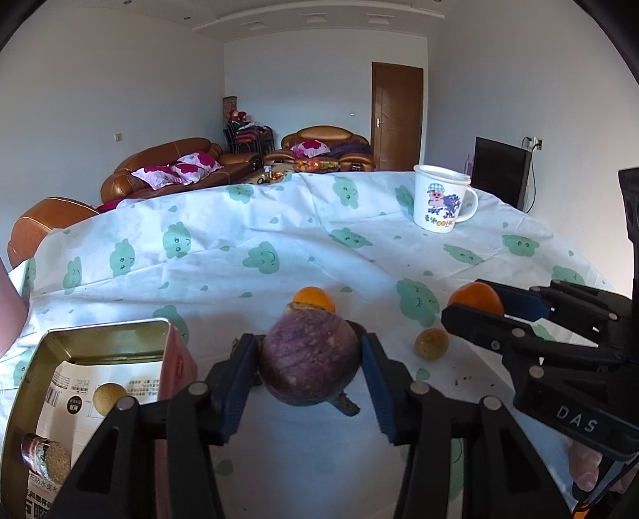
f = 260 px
How far off is pixel (456, 304) from whoever took this picture?
Answer:
Roughly 12.3 centimetres.
Tell me the distance from the viewpoint to the stubby dark stem. Not visible? Then just say not visible.
Answer:
Roughly 11.4 centimetres.
